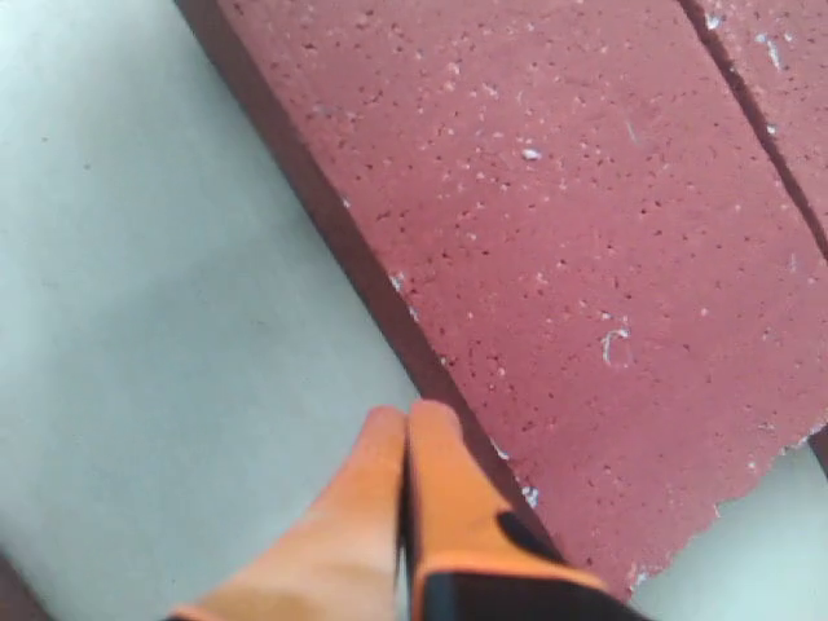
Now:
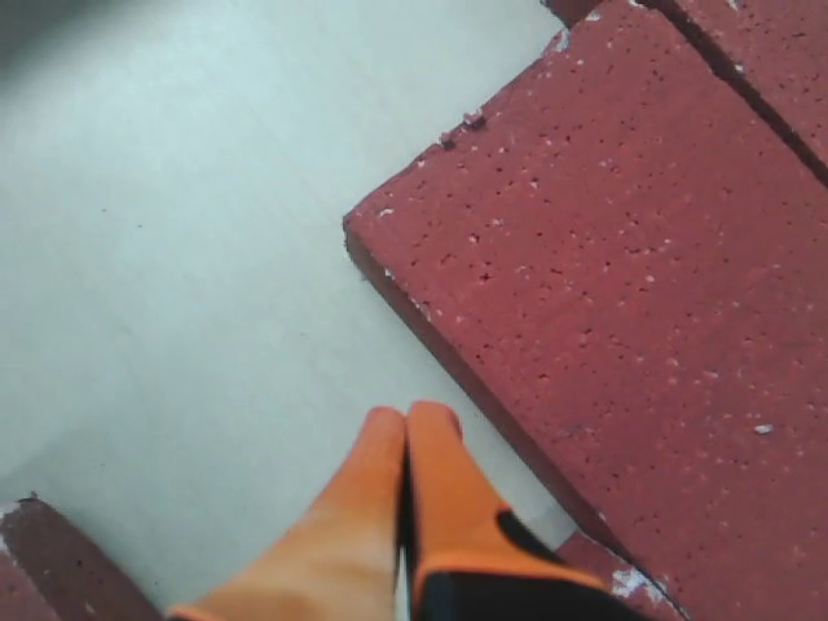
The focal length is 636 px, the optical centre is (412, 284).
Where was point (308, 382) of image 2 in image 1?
[262, 372]
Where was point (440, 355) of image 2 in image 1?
[416, 367]
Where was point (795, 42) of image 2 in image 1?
[823, 113]
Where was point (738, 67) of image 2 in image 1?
[769, 128]
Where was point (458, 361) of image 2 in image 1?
[443, 382]
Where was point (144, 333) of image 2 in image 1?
[79, 287]
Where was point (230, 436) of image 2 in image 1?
[164, 420]
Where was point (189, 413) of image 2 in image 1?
[120, 387]
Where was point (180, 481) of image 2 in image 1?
[97, 464]
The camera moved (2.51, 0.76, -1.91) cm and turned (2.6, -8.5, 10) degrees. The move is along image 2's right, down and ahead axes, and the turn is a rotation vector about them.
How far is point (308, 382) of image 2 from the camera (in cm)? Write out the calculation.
Same point in image 1: (262, 372)
Lens distortion: small
Without the rotation = (262, 372) rotated by (-2.6, 8.5, -10) degrees = (377, 416)
Disparity in x = 377 - 308 = 69 px
Pixels from centre = 377 - 412 = -35 px
Depth = (focal length * move right - pixels from centre * move ahead) / disparity = (636 * 2.51 - (-35) * (-1.91)) / 69 = (1596.36 - 66.85) / 69 = 1529.51 / 69 = 22.2 cm
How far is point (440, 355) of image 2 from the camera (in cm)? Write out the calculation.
Same point in image 1: (416, 367)
Lens distortion: small
Without the rotation = (416, 367) rotated by (-2.6, 8.5, -10) degrees = (528, 387)
Disparity in x = 528 - 440 = 88 px
Pixels from centre = 528 - 412 = 116 px
Depth = (focal length * move right - pixels from centre * move ahead) / disparity = (636 * 2.51 - 116 * (-1.91)) / 88 = (1596.36 - (-221.56)) / 88 = 1817.92 / 88 = 20.7 cm
